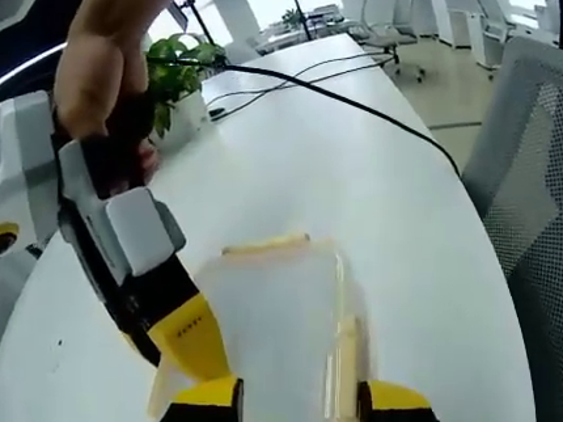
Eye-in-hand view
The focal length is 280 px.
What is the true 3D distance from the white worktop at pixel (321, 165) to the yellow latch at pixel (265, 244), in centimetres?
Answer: 14.0 centimetres
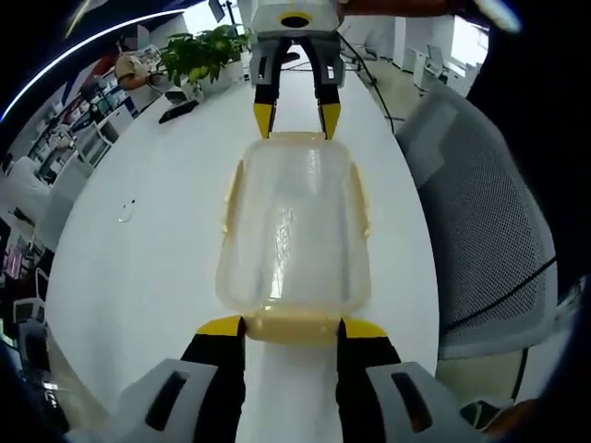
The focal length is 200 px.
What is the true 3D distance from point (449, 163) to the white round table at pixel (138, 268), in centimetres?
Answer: 57.4 centimetres
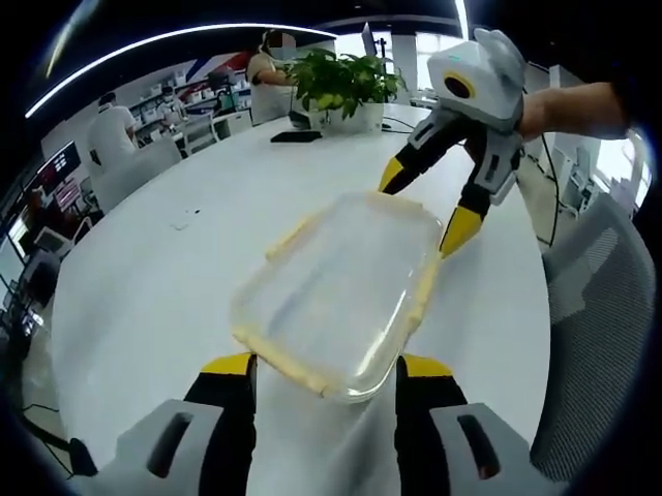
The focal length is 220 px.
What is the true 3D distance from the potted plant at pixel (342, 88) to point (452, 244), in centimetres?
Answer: 64.0 centimetres
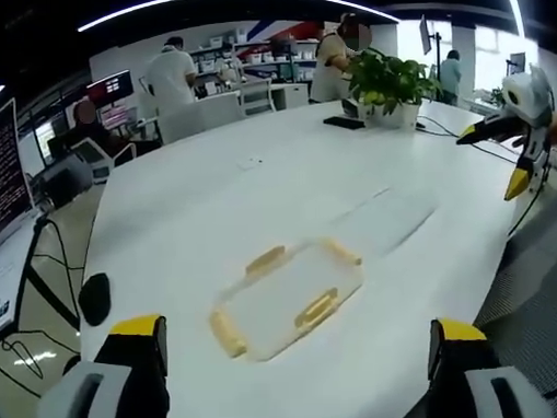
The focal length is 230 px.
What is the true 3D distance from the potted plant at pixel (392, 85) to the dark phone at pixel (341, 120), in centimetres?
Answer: 25.6 centimetres
